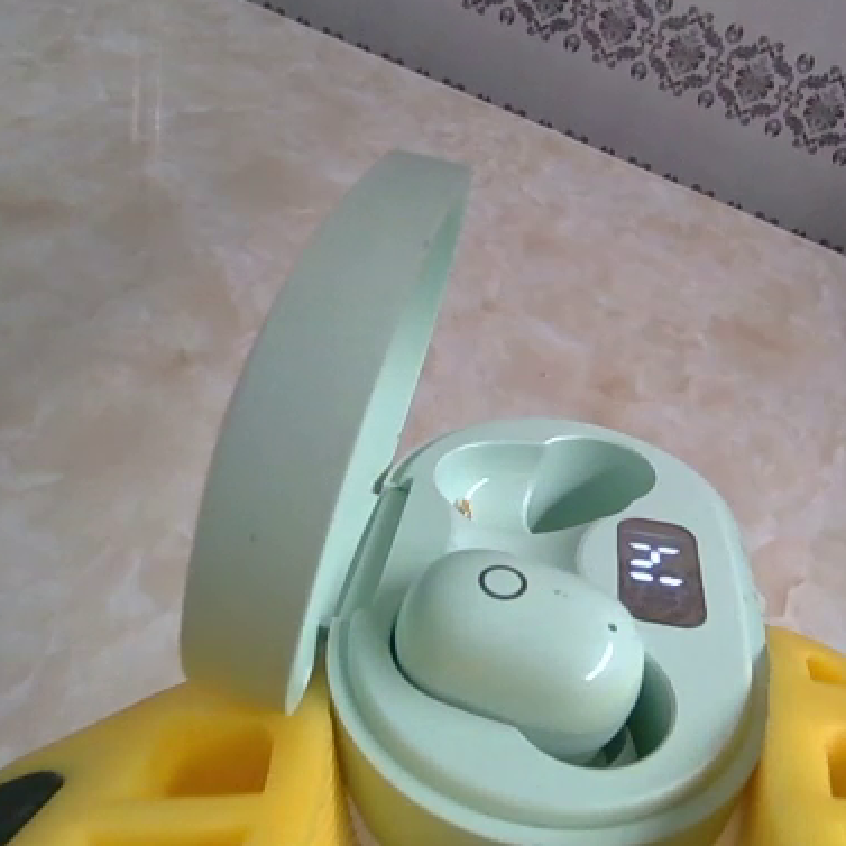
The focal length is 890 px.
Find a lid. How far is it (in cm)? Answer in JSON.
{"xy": [317, 411], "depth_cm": 6.9}
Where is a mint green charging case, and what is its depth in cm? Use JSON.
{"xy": [317, 530], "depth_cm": 6.6}
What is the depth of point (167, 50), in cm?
61.2
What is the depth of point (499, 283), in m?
0.52
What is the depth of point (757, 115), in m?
0.71
